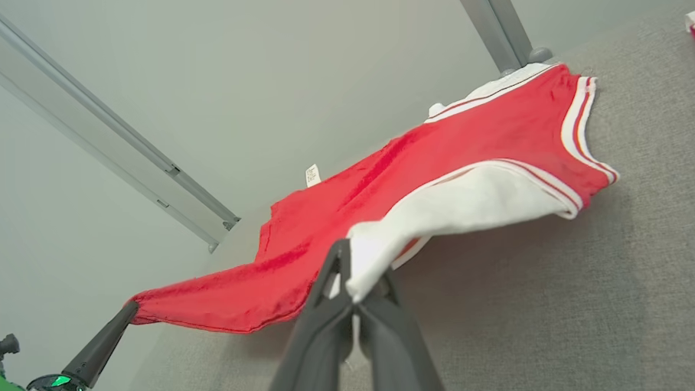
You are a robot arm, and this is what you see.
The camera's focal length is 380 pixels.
Taking depth into account, what's the distance between pixel (673,236) and pixel (124,197)?
115.7 cm.
Which one is more in the foreground, pixel (647,79) or pixel (329,19)?
Pixel (647,79).
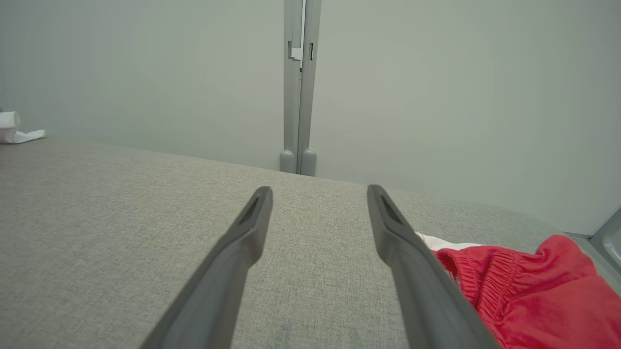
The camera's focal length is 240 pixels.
Taking depth into account, what's the distance between pixel (356,118) and pixel (105,87)?
65.4 cm.
Which one is more in the foreground, pixel (223,218) or pixel (294,165)?
Pixel (223,218).
